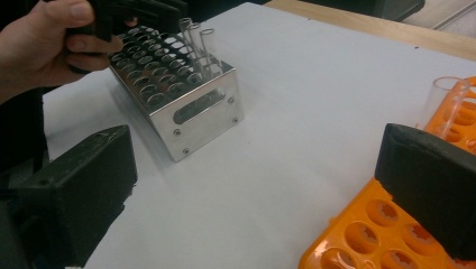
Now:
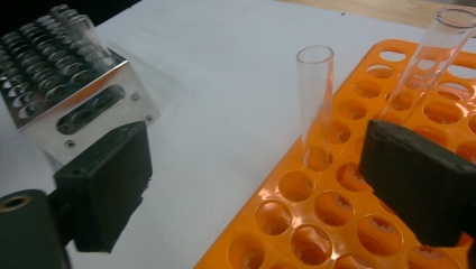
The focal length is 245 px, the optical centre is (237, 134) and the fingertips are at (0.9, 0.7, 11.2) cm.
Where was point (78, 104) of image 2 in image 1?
[191, 100]
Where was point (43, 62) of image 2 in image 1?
[156, 62]
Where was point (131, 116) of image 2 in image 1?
[225, 115]
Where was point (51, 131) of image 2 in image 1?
[168, 119]
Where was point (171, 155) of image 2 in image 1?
[257, 154]
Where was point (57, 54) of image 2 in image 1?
[168, 56]
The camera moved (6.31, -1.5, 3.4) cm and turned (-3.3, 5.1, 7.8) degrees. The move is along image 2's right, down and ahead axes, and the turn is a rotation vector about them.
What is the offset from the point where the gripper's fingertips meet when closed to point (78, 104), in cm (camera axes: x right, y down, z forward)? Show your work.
Same point in image 1: (191, 100)
Lens distortion: small
Corrected for the turn = (191, 100) rotated by (3.3, -5.1, -7.8) degrees = (162, 93)
Shift in x = 162 - 78 = 84 px
Pixels from centre = 162 - 237 = -75 px
Depth = (focal length * move right - pixels from centre * move ahead) / shift = (245 * 6.31 - (-75) * 3.4) / 84 = (1545.95 - (-255)) / 84 = 1800.95 / 84 = 21.4 cm
Right of the camera: about -14.1 cm
Down from the camera: about -2.6 cm
Offset = (right, down, depth) - fingertips = (-14.1, -2.6, 21.4) - (0.9, 0.7, 11.2) = (-15.0, -3.3, 10.2) cm
Between the fingers? no
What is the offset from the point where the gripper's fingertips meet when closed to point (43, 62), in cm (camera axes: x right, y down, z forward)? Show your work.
Same point in image 1: (156, 62)
Lens distortion: small
Corrected for the turn = (156, 62) rotated by (3.3, -5.1, -7.8) degrees = (119, 57)
Shift in x = 119 - 43 = 76 px
Pixels from centre = 119 - 237 = -118 px
Depth = (focal length * move right - pixels from centre * move ahead) / shift = (245 * 6.31 - (-118) * 3.4) / 76 = (1545.95 - (-401.2)) / 76 = 1947.15 / 76 = 25.6 cm
Right of the camera: about -20.5 cm
Down from the camera: about -7.7 cm
Offset = (right, down, depth) - fingertips = (-20.5, -7.7, 25.6) - (0.9, 0.7, 11.2) = (-21.4, -8.4, 14.4) cm
Between the fingers? no
